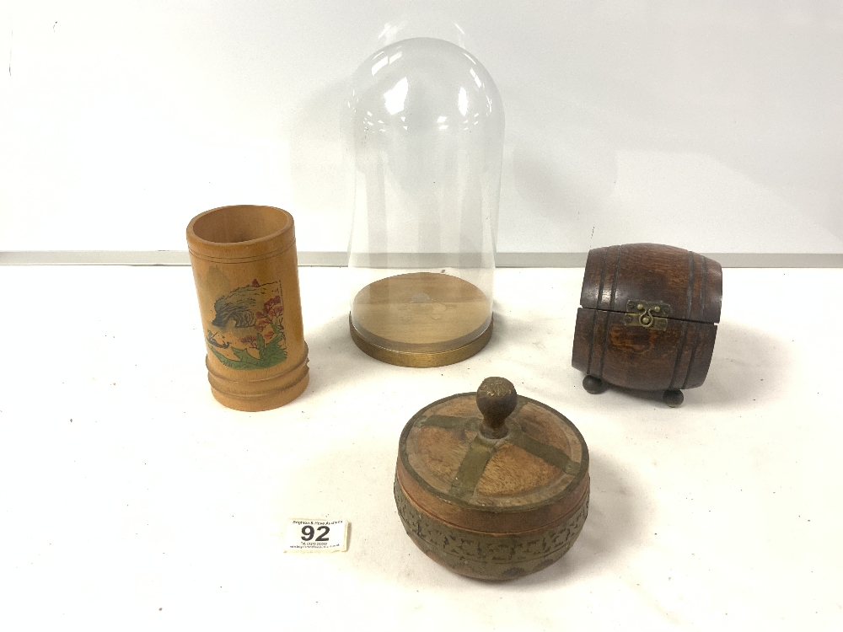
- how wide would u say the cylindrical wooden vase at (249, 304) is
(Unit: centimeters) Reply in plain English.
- The width of the cylindrical wooden vase at (249, 304) is 8.1 cm.
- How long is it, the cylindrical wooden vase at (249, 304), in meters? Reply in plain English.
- The longest side of the cylindrical wooden vase at (249, 304) is approximately 0.165 m.
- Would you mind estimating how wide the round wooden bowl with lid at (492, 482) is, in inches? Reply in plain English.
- In reality, the round wooden bowl with lid at (492, 482) is 5.4 in wide.
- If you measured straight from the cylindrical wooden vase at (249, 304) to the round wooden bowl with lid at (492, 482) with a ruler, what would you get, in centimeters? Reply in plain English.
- distance from the cylindrical wooden vase at (249, 304) to the round wooden bowl with lid at (492, 482) is roughly 26.1 cm
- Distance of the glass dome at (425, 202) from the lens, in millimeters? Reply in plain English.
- In camera coordinates, the glass dome at (425, 202) has a depth of 1077 mm.
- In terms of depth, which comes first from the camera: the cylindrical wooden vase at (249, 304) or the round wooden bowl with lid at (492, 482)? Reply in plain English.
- Checking the cylindrical wooden vase at (249, 304) against the round wooden bowl with lid at (492, 482), the one with less depth is the round wooden bowl with lid.
